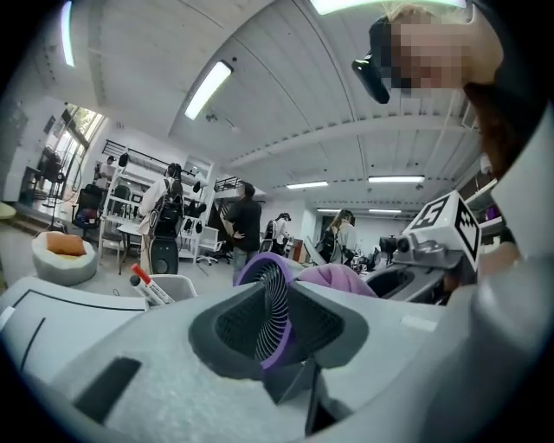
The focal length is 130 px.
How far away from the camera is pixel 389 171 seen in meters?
2.521

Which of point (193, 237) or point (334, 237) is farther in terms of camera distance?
point (193, 237)

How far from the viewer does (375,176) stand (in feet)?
7.890

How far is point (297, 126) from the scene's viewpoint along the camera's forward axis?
204.6 cm

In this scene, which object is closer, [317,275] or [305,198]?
[317,275]

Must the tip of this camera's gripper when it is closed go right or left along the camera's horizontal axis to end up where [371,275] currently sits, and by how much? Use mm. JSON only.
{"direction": "right", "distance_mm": 118}

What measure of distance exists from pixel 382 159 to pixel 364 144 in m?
0.635

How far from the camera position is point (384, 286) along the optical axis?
125mm

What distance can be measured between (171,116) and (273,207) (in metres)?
4.485

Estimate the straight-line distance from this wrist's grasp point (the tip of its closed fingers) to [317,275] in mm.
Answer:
33

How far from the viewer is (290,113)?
70.46 inches

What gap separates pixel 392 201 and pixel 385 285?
5703 mm

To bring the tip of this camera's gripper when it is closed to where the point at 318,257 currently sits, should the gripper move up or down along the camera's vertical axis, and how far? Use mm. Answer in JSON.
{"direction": "down", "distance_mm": 396}

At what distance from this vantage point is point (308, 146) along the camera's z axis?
8.223 ft

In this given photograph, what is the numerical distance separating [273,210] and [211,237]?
3077mm

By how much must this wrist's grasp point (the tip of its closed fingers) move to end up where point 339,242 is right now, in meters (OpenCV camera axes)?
(0.796, 0.274, 1.458)

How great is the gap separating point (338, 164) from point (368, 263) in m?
3.792

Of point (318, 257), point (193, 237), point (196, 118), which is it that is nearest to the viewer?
point (318, 257)

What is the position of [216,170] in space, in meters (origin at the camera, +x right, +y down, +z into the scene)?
(-1.684, -1.300, 3.350)

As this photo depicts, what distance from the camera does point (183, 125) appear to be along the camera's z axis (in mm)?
2133

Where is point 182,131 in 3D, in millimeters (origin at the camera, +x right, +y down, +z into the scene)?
(-2239, -2020, 2348)

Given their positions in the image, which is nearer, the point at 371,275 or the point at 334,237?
the point at 371,275

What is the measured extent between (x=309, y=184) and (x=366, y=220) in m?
3.739

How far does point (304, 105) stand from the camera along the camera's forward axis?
1580mm

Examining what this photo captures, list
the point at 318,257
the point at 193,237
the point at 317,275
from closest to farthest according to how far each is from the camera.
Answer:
1. the point at 317,275
2. the point at 318,257
3. the point at 193,237

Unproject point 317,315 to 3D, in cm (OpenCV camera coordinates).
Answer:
(2.6, 6.5, 7.2)

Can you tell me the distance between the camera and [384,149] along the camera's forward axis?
6.387 ft
